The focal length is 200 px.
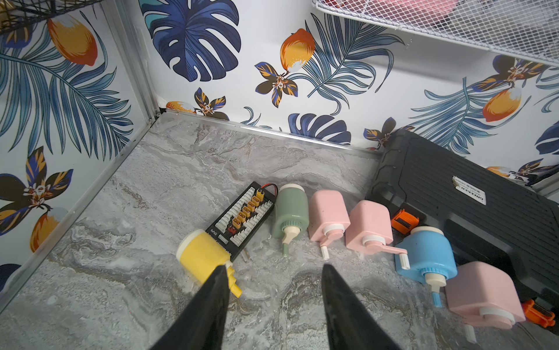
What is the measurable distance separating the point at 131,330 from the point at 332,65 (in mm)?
573

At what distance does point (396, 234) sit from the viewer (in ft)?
1.360

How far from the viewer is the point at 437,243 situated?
32.1 cm

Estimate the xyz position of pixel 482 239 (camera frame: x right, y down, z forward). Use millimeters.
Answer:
(374, 126, 353)

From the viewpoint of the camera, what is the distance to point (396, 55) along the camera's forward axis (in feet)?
1.408

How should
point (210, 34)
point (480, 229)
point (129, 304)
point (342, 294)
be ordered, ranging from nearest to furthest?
point (342, 294)
point (129, 304)
point (480, 229)
point (210, 34)

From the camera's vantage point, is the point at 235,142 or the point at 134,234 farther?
the point at 235,142

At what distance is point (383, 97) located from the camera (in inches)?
19.64

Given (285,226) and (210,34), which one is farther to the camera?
(210,34)

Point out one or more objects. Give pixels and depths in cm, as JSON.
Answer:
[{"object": "black connector board", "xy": [245, 212], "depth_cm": 36.5}, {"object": "yellow pencil sharpener", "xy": [202, 251], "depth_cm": 25.8}, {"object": "black case", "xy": [469, 212], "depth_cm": 38.1}, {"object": "green sharpener", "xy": [290, 215], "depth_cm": 31.1}, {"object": "blue sharpener", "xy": [426, 257], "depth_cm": 31.4}]

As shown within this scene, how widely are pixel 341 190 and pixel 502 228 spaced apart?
0.295m

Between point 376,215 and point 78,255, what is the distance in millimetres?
489

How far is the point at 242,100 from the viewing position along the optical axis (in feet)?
1.798

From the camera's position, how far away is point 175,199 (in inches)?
15.30

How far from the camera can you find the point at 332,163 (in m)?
0.521

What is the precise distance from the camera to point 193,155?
1.521ft

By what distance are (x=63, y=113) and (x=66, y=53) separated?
0.316ft

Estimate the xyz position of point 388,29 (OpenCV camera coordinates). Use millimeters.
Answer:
(230, -259, 398)
